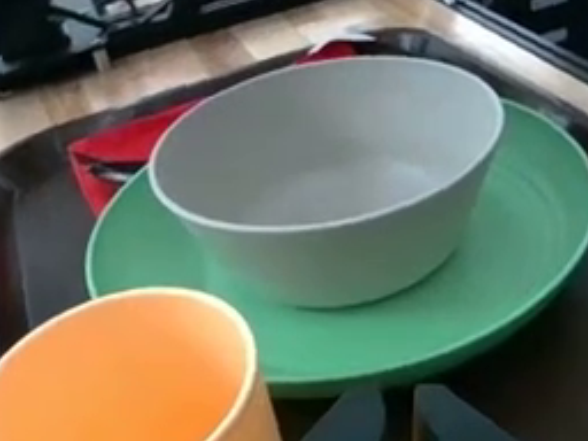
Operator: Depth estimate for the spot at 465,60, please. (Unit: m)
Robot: 0.573m.
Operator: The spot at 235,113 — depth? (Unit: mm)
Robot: 426mm.
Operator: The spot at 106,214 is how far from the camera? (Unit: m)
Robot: 0.412m.
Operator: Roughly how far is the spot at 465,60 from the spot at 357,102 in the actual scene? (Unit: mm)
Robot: 177mm.
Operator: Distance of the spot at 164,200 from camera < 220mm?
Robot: Nope.
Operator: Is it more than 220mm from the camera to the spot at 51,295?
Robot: Yep.
